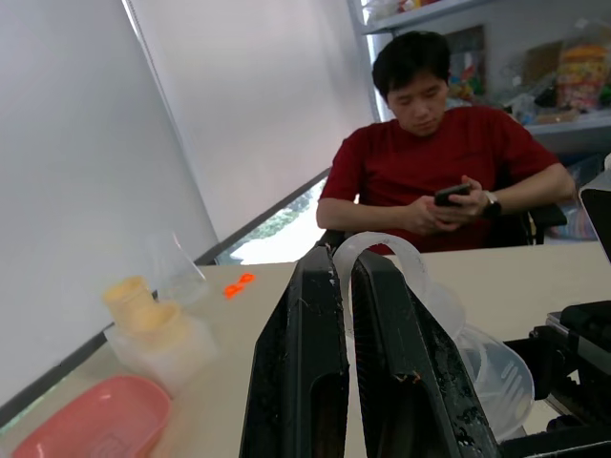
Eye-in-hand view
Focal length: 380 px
[INFO] the spot at x=430, y=325 depth value: 7.0 centimetres
[INFO] spatial distance the spot at x=208, y=233 to the spot at x=422, y=49: 71.8 centimetres
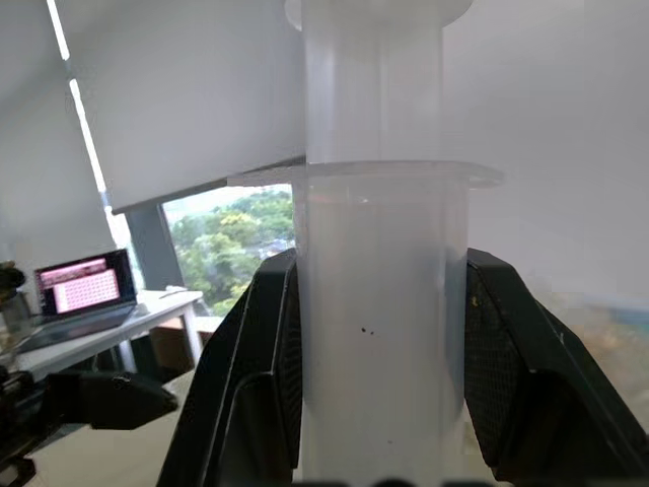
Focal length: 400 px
[INFO] the spot at x=417, y=76 depth value: 8.4 centimetres
[INFO] spatial distance the spot at x=311, y=73 to the spot at x=417, y=76: 2.2 centimetres
